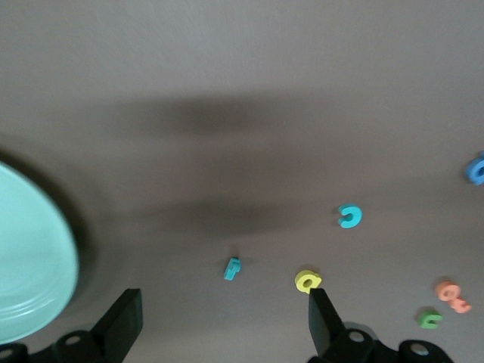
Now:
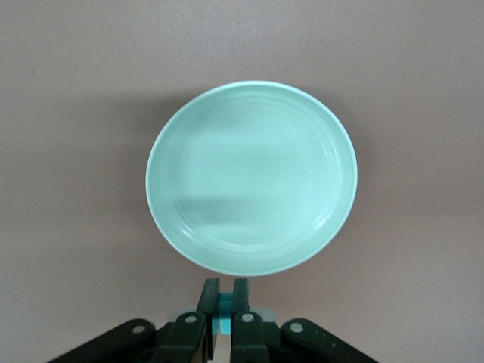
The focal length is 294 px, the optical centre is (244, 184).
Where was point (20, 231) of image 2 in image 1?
out of view
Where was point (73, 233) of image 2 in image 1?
out of view
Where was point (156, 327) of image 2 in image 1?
on the gripper
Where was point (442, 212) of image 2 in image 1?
[222, 256]
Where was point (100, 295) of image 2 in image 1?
out of view
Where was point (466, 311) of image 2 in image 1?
[296, 353]
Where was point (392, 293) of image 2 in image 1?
[200, 342]
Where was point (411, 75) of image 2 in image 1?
[117, 112]
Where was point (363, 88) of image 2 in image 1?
[64, 130]
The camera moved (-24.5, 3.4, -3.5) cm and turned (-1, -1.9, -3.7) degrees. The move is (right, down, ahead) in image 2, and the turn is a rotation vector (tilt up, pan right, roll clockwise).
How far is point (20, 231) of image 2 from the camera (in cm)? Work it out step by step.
Match in image 1: out of view, so can't triangulate
Depth by eye ≈ 30.5 cm
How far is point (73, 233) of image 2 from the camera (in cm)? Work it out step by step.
Match in image 1: out of view, so can't triangulate
Depth by eye ≈ 31.1 cm
